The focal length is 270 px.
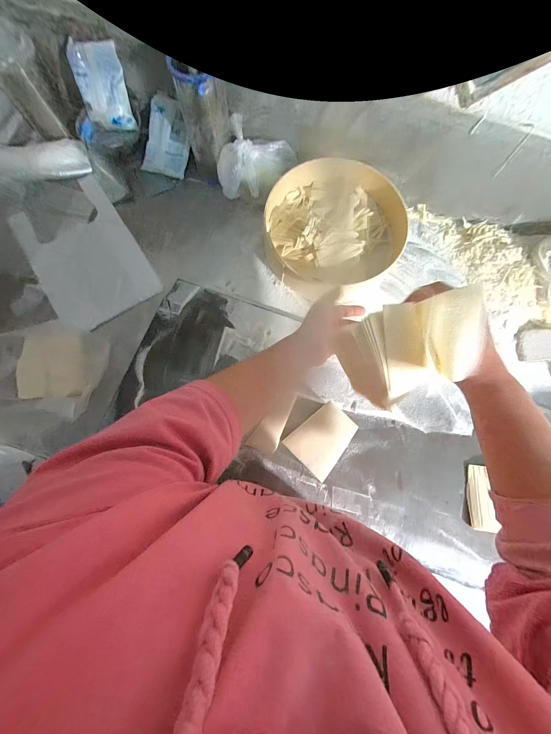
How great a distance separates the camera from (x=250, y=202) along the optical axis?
2.017ft

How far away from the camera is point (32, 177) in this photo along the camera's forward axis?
61.6 centimetres

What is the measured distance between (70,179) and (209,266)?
40.7 centimetres

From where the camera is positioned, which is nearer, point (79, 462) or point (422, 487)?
point (79, 462)

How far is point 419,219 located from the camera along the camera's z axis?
0.64m

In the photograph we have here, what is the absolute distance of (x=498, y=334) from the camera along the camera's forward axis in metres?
0.61

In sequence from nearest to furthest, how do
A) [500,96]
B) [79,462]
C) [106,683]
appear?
[106,683] < [79,462] < [500,96]

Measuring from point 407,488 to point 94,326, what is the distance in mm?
678

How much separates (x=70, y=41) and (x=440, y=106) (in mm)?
712

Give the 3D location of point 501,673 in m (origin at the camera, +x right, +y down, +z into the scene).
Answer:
(0.131, 0.177, 0.156)

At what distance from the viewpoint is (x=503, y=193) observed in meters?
0.56

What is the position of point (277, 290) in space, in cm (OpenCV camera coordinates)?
(0.4, -16.9, 59.1)

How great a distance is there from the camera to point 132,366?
519 millimetres

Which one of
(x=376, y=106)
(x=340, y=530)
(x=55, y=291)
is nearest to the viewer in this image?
(x=340, y=530)

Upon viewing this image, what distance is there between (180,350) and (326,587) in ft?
1.47

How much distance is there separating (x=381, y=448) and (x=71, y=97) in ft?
3.44

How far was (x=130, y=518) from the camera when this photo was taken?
0.503 feet

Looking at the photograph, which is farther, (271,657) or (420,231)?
(420,231)

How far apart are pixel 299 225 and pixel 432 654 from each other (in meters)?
0.62

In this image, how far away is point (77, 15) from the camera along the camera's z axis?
1.680 feet

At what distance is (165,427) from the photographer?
0.750ft

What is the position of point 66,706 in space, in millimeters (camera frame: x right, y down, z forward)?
(-69, 112, 89)

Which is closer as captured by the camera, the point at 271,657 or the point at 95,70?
the point at 271,657
